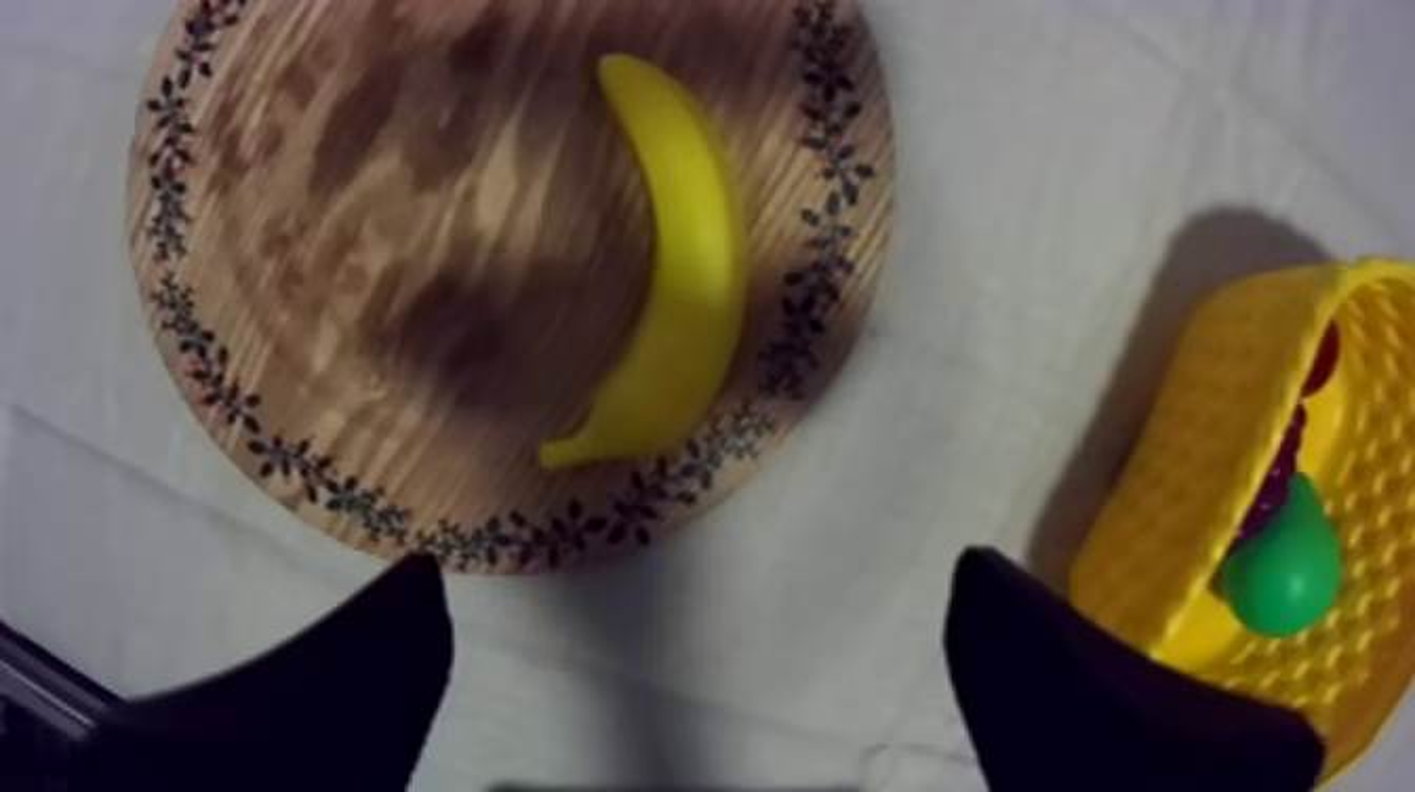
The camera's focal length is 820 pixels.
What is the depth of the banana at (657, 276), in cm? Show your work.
Real size ≈ 12.6 cm
Edges: (630, 458), (686, 91)
Size in pixels = √((686 − 630)² + (458 − 91)²) = 371 px
Depth = focal length × real size / size in pixels = 820 × 12.6 / 371 = 27.8 cm
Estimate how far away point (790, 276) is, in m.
0.289
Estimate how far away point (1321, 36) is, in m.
0.292
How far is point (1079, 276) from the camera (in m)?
0.308
